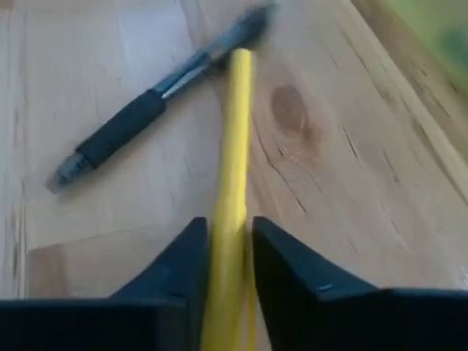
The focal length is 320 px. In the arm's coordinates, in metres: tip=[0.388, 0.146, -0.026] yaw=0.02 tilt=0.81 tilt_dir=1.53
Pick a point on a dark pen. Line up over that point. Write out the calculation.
Dark pen: pixel (141, 111)
Going straight down, the gripper lands at: (229, 229)
Offset right in the picture ~ -0.030 m
Offset up in the picture ~ 0.032 m
Picture right, in the arm's axes = (cos(yaw), sin(yaw)) = (cos(0.02), sin(0.02)) = (1.000, 0.020)
Picture up, in the arm's axes = (-sin(yaw), cos(yaw)) = (-0.020, 1.000)
Move = offset right * picture right + offset up * picture up = -0.030 * (1.000, 0.020) + 0.032 * (-0.020, 1.000) = (-0.031, 0.031) m
Goal = tip + move = (0.388, 0.146) + (-0.031, 0.031) = (0.357, 0.177) m
Length of the move = sqrt((-0.031)**2 + 0.031**2) = 0.044 m
Lined up already (within 0.02 m)? 0.044 >= 0.02, so no
